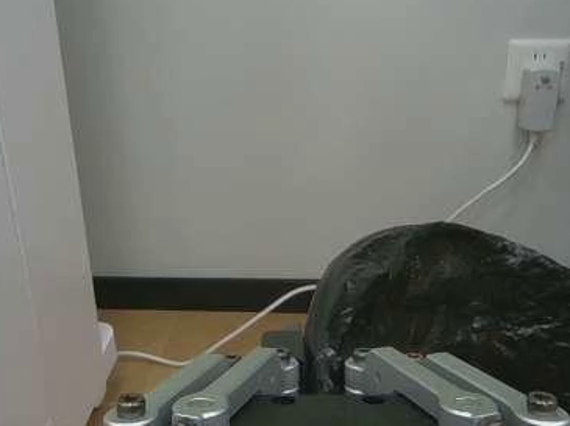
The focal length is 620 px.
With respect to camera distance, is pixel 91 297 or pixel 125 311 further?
pixel 125 311

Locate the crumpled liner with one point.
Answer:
(516, 319)

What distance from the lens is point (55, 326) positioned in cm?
60.5

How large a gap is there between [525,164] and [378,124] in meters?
0.224

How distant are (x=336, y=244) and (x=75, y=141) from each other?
427 millimetres

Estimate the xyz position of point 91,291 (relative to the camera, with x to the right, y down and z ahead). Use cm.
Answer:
(-22.3, 9.0, 71.0)

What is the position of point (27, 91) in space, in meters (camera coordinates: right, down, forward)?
(-0.228, -0.108, 0.539)

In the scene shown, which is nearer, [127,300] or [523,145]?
[523,145]

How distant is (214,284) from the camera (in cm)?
99.8

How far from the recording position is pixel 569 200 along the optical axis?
0.911 metres

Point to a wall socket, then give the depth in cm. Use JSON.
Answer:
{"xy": [537, 53], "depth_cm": 82.4}

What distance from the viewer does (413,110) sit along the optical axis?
34.41 inches

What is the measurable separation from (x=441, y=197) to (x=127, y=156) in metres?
0.477

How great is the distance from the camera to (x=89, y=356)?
70.6 cm

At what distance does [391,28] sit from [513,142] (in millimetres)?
243

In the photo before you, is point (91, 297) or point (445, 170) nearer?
point (91, 297)

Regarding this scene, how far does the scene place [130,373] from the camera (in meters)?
0.863

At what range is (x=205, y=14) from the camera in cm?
84.2

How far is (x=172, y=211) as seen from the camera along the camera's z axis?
3.152 feet
